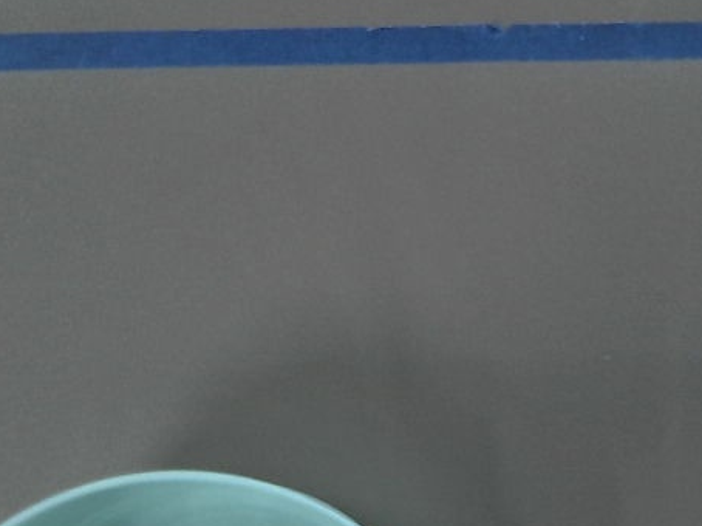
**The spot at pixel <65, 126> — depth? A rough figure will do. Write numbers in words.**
Nineteen centimetres.

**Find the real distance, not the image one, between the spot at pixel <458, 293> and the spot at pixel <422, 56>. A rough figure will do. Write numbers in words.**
Six centimetres.

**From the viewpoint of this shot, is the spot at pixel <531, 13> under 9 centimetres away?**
Nope.

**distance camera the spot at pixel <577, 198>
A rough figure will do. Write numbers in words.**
Eighteen centimetres.

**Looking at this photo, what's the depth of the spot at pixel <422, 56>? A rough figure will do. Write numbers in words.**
Eighteen centimetres.

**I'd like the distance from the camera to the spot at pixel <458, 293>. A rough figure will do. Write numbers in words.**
Eighteen centimetres.

